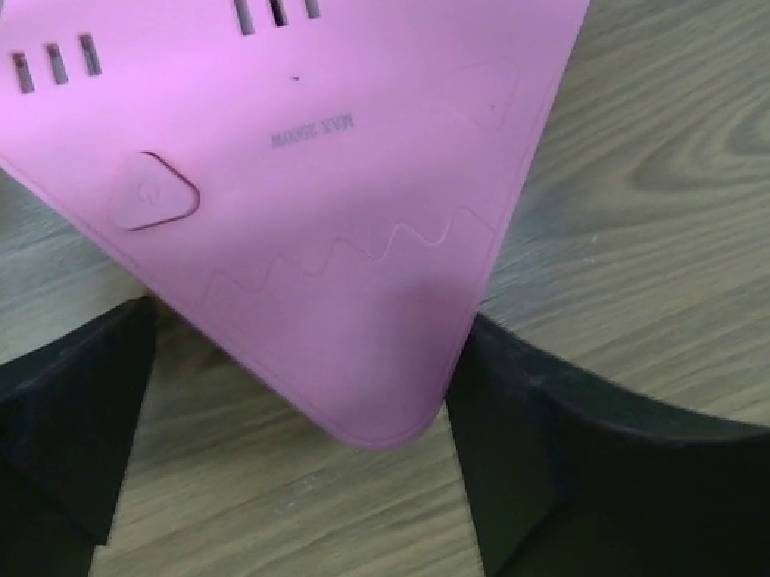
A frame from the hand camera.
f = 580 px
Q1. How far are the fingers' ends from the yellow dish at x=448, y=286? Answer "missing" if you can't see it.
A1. missing

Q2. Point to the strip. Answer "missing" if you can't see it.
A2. x=284, y=136

